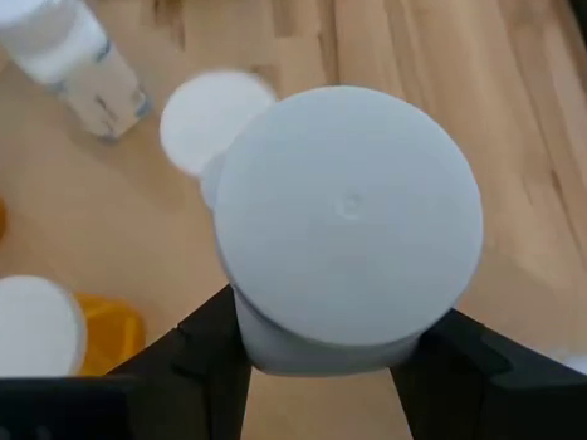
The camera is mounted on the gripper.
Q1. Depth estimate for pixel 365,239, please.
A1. The range from the camera to pixel 365,239 is 0.062 metres.

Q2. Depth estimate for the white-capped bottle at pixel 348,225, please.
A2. The range from the camera to the white-capped bottle at pixel 348,225 is 0.062 metres.

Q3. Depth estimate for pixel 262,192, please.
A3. The range from the camera to pixel 262,192 is 0.063 metres.

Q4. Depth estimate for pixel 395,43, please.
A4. The range from the camera to pixel 395,43 is 0.403 metres.

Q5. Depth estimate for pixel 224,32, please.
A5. The range from the camera to pixel 224,32 is 0.413 metres.

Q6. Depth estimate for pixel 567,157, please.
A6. The range from the camera to pixel 567,157 is 0.365 metres.

